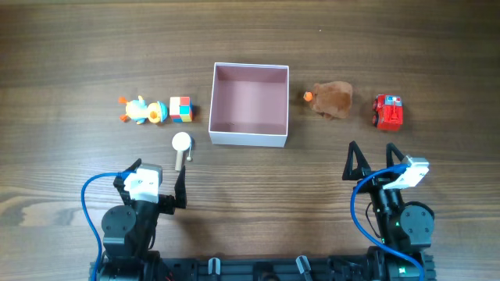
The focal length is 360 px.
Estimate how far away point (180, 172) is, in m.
0.75
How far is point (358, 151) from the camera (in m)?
0.70
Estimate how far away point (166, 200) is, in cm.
69.4
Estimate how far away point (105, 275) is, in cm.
60.0
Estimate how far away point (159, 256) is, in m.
0.73
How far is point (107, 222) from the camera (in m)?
0.59
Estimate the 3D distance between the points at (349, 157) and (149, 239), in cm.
42.4
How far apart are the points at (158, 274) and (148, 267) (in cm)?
8.2
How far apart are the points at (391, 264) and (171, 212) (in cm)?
43.0
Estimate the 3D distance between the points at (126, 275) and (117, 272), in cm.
1.6
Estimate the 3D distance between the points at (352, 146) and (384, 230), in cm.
17.3
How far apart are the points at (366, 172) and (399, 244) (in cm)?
13.8
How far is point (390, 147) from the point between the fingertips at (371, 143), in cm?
4.8
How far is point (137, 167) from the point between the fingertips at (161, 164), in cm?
5.2
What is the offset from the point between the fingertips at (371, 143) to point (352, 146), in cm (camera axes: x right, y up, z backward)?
-4.7, -0.6, 2.6
